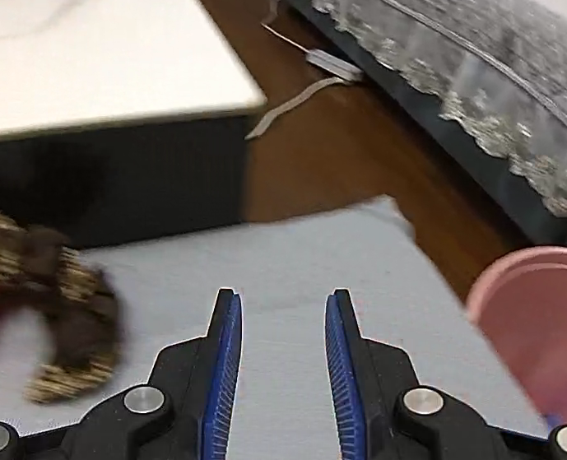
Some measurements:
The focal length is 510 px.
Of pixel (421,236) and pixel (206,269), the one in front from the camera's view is pixel (206,269).
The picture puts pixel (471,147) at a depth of 86.8 cm.
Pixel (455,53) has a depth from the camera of 84.2 cm.
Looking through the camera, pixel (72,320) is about 25.0 cm away.
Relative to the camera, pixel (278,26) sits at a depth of 152.4 cm.
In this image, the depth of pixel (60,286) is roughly 25.0 cm.
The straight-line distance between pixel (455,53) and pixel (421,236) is 33.9 cm.
